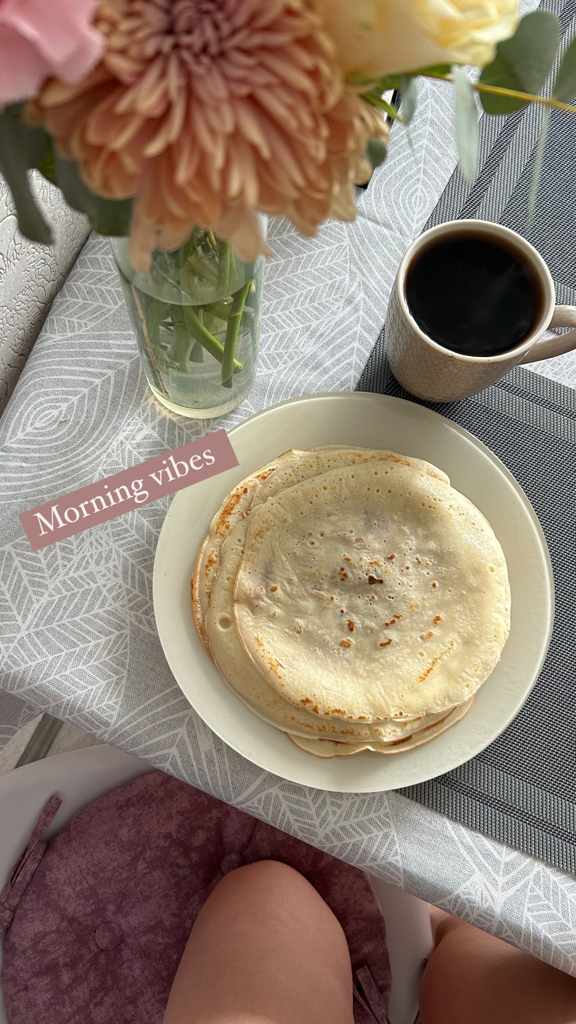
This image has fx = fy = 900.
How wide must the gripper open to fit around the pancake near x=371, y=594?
17.8 centimetres

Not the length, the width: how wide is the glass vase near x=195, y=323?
7.7 centimetres

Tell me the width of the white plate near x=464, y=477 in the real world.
26.1 centimetres

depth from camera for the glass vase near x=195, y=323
53.2 centimetres

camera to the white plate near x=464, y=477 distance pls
62.2 centimetres

